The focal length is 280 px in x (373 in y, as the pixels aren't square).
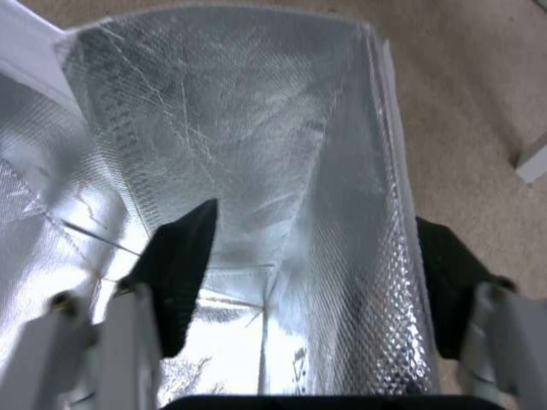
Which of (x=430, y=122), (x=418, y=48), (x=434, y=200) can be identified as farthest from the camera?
(x=418, y=48)

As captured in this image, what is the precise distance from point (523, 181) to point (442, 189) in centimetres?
17.8

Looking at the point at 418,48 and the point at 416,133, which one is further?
the point at 418,48

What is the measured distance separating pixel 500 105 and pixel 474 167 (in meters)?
0.185

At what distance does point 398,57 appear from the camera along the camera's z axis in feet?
1.921

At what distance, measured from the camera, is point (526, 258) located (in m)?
0.421

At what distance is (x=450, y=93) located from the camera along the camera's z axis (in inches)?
22.35

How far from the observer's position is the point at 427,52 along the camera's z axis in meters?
0.612

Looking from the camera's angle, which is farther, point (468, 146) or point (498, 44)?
point (498, 44)

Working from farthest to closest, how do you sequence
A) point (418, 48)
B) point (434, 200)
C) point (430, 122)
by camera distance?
point (418, 48)
point (430, 122)
point (434, 200)

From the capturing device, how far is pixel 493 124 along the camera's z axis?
55.0 centimetres

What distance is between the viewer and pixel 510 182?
1.612ft

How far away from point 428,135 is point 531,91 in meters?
0.329

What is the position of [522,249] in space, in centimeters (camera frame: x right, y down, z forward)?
(38.6, 5.0, 42.8)

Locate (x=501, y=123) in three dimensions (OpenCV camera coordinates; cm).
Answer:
(46.0, -12.5, 55.6)

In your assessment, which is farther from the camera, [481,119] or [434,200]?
[481,119]

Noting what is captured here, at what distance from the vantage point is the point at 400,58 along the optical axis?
0.586 metres

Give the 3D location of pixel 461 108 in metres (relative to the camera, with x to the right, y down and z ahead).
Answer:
(0.376, -0.148, 0.553)

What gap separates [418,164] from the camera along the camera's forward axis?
1.540ft

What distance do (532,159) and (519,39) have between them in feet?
1.239

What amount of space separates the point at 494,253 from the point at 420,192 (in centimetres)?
12.4

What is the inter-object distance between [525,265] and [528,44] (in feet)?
1.769

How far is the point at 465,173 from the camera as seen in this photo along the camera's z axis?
0.481m
